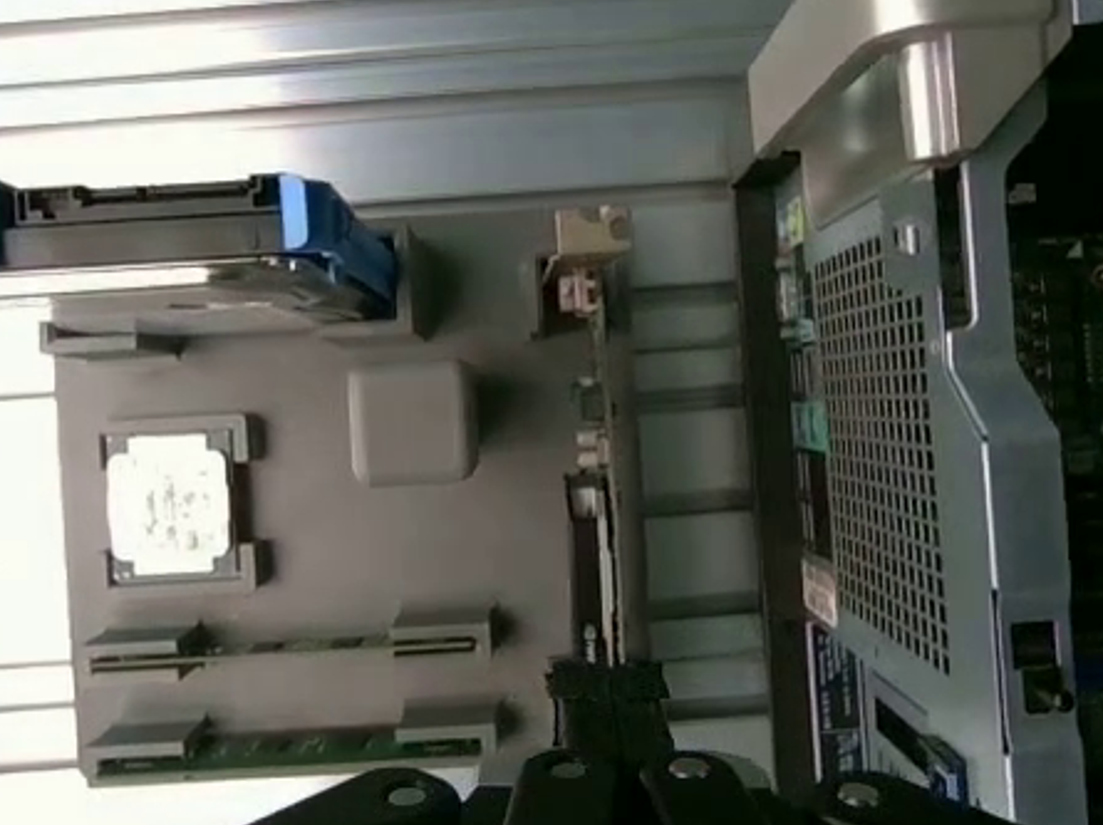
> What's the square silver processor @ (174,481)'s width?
47mm
